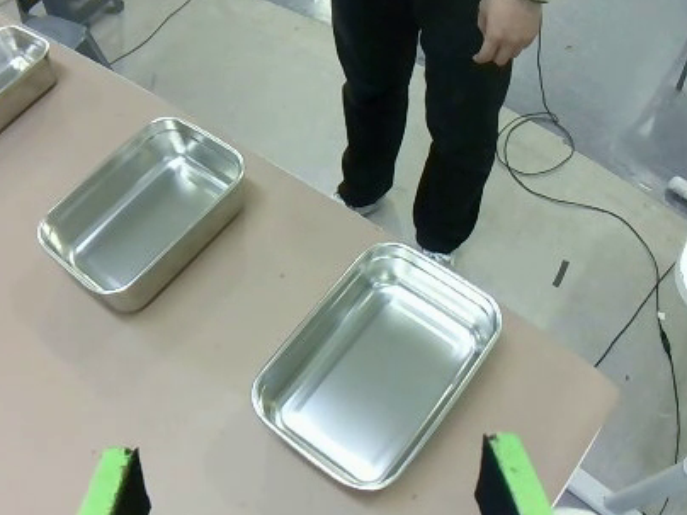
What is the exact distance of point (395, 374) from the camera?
503 mm

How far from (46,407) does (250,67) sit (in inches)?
68.92

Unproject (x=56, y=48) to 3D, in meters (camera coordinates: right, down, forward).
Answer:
(-0.382, -0.290, 0.740)

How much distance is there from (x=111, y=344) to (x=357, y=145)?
1017mm

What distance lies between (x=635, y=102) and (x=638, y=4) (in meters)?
0.66

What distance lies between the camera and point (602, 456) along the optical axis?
1310 millimetres

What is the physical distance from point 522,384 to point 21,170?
57.0 centimetres

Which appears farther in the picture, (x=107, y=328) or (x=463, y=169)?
(x=463, y=169)

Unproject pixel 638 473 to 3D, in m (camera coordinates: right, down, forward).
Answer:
(0.710, 0.496, 1.282)

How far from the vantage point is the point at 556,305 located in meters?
1.52

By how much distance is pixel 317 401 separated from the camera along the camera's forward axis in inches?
19.25

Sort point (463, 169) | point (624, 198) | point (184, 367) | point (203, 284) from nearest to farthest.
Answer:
1. point (184, 367)
2. point (203, 284)
3. point (463, 169)
4. point (624, 198)

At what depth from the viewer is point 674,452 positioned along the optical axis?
130.3cm

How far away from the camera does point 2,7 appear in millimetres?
2329

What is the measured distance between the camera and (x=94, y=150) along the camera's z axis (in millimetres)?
634

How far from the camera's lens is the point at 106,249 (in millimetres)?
567

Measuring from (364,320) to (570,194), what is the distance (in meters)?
1.37

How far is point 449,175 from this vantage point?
4.212ft

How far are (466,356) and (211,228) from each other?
25.1cm

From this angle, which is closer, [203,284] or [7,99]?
[203,284]

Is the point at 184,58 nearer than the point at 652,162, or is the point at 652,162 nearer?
the point at 652,162

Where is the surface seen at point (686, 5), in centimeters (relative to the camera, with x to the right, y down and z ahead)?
(151.5, -110.0, 224.8)

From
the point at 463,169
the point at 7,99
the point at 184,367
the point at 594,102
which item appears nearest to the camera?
the point at 184,367
